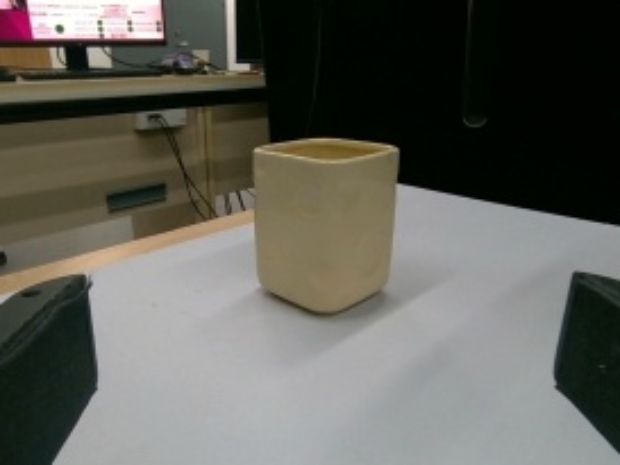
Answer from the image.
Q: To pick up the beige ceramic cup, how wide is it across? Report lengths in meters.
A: 0.096
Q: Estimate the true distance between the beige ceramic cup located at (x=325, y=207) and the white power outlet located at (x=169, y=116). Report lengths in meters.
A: 1.355
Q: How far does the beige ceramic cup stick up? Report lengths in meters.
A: 0.109
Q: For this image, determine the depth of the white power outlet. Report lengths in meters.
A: 1.546
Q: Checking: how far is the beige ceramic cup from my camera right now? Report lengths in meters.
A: 0.309
